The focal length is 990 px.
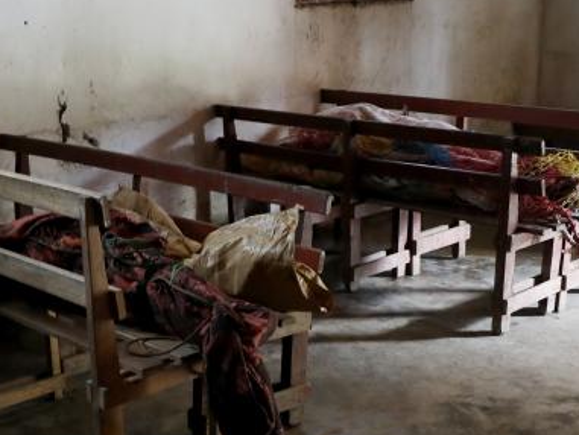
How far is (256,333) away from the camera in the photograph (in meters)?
3.10

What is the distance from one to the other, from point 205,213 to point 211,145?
17.8 inches

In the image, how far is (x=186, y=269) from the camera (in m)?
3.23

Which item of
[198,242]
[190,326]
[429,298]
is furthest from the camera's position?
[429,298]

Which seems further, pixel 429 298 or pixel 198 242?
pixel 429 298

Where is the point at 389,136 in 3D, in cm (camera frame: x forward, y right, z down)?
(530, 51, -42)

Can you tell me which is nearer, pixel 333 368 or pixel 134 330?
pixel 134 330

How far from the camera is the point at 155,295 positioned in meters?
3.24

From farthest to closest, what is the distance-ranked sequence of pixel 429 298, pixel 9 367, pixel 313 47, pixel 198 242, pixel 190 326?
pixel 313 47, pixel 429 298, pixel 9 367, pixel 198 242, pixel 190 326

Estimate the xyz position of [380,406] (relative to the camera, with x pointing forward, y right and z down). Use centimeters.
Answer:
(409, 37, 78)

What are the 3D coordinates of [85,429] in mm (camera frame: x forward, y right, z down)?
(3811, -803, 837)

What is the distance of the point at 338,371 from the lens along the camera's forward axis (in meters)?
4.46

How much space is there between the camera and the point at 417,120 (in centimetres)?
591

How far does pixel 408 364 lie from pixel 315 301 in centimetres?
149

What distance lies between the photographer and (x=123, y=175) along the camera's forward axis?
5.68 meters

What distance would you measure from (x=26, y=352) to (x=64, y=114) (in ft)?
4.36

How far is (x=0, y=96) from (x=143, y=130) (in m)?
0.96

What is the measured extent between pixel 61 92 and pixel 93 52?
294 millimetres

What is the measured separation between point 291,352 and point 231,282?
653mm

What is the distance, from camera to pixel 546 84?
826cm

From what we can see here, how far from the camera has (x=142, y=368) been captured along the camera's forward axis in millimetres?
3070

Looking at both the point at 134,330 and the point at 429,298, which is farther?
the point at 429,298

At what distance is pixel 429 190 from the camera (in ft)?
17.6
